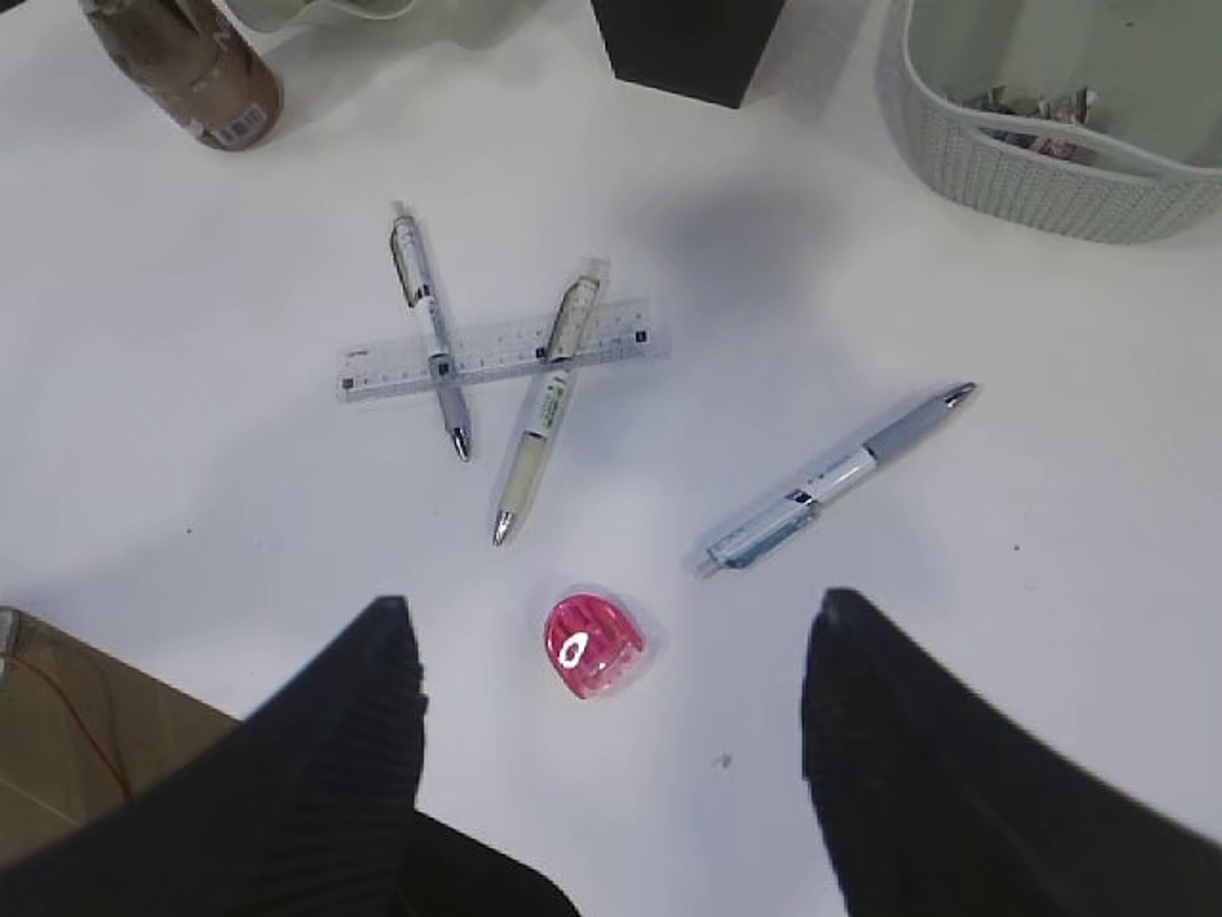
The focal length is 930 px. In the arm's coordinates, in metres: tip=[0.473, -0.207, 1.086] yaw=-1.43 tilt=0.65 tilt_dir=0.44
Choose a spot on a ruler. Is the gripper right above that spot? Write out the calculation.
Ruler: at (621, 333)
Spot straight below the gripper: (742, 606)
Error right in the image ≈ -0.055 m
Error up in the image ≈ 0.131 m
Image right, in the arm's axes = (cos(yaw), sin(yaw)) = (cos(-1.43), sin(-1.43)) = (0.140, -0.990)
Image up, in the arm's axes = (-sin(yaw), cos(yaw)) = (0.990, 0.140)
Move = error right * image right + error up * image up = -0.055 * (0.140, -0.990) + 0.131 * (0.990, 0.140) = (0.122, 0.073) m
Target = tip + move = (0.473, -0.207) + (0.122, 0.073) = (0.595, -0.134) m
Distance to move = sqrt(0.122^2 + 0.073^2) = 0.142 m
Lined up (within 0.02 m)? 0.142 >= 0.02, so no
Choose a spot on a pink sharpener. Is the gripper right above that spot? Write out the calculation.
Pink sharpener: at (592, 639)
Spot straight below the gripper: (742, 606)
Error right in the image ≈ -0.063 m
Error up in the image ≈ -0.013 m
Image right, in the arm's axes = (cos(yaw), sin(yaw)) = (cos(-1.43), sin(-1.43)) = (0.140, -0.990)
Image up, in the arm's axes = (-sin(yaw), cos(yaw)) = (0.990, 0.140)
Move = error right * image right + error up * image up = -0.063 * (0.140, -0.990) + (-0.013) * (0.990, 0.140) = (-0.022, 0.061) m
Target = tip + move = (0.473, -0.207) + (-0.022, 0.061) = (0.451, -0.146) m
Distance to move = sqrt((-0.022)^2 + 0.061^2) = 0.065 m
Lined up (within 0.02 m)? 0.065 >= 0.02, so no
